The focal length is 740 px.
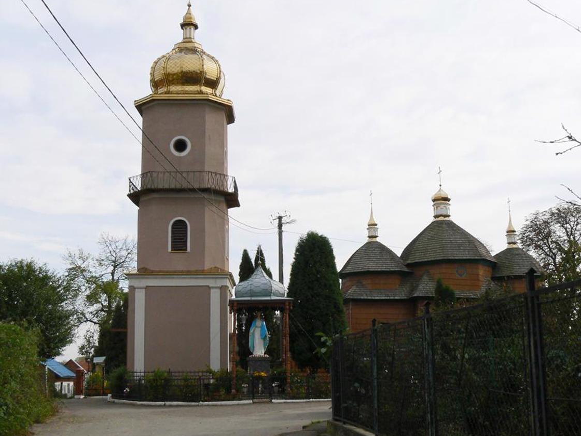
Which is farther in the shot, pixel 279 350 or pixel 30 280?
pixel 279 350

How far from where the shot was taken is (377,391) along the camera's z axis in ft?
32.1

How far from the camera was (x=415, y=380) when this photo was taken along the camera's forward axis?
8220mm

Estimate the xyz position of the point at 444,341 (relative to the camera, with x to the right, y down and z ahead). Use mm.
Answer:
(1520, 1217, 7285)

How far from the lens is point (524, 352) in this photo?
18.1ft

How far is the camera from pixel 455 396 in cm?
696

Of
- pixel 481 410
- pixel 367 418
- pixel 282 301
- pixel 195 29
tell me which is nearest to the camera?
pixel 481 410

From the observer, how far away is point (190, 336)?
1086 inches

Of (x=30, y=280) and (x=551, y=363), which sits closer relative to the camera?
(x=551, y=363)

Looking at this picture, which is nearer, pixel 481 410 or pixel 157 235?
pixel 481 410

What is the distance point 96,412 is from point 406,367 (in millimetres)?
14682

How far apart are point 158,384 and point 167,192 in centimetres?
772

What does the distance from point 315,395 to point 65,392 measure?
31539 mm

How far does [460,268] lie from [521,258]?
4428mm

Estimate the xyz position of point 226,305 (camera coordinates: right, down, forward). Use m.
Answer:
(-2.45, 3.36, 28.20)

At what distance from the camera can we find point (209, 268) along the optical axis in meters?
28.3

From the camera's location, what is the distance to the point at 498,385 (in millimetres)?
6062

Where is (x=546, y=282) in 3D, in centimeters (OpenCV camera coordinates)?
(460, 116, 1326)

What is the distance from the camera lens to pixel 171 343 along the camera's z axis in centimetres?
2752

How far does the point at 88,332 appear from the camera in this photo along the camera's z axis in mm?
51457

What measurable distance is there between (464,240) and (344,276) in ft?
22.1

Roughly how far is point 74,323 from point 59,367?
2396cm

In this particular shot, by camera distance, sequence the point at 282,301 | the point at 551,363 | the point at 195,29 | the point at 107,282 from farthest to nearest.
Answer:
the point at 107,282
the point at 195,29
the point at 282,301
the point at 551,363
